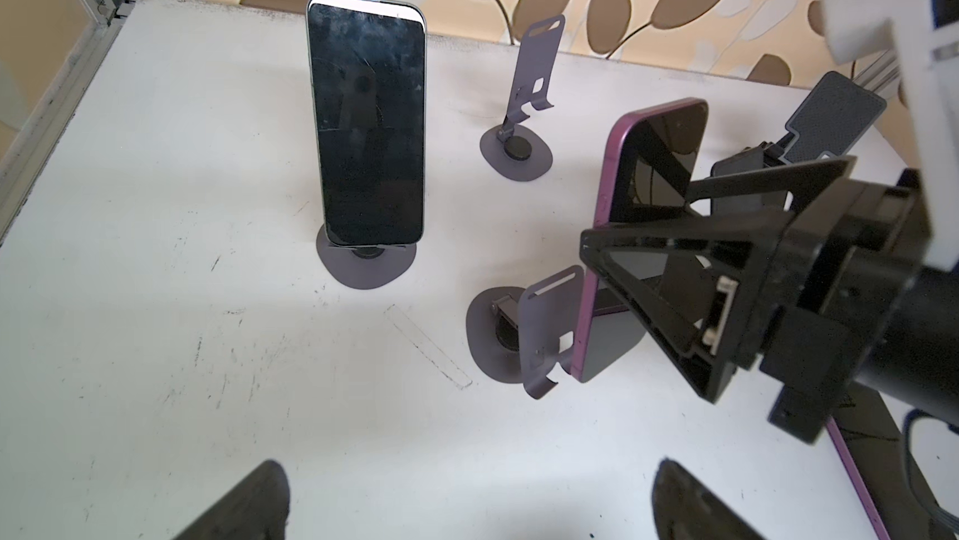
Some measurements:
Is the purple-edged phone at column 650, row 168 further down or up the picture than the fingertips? The purple-edged phone at column 650, row 168 is further up in the picture.
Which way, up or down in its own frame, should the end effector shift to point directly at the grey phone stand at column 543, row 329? Shift down.
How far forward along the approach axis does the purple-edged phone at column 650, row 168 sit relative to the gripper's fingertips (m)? Around 0.111 m to go.
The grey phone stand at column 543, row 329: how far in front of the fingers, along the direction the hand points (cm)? Looks like 15.4 cm.
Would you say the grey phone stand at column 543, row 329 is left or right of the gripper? Hmm, right.
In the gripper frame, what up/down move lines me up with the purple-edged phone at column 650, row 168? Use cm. Move 4.9 cm up.
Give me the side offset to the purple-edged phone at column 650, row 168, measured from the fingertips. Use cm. About 8.5 cm to the right, I think.
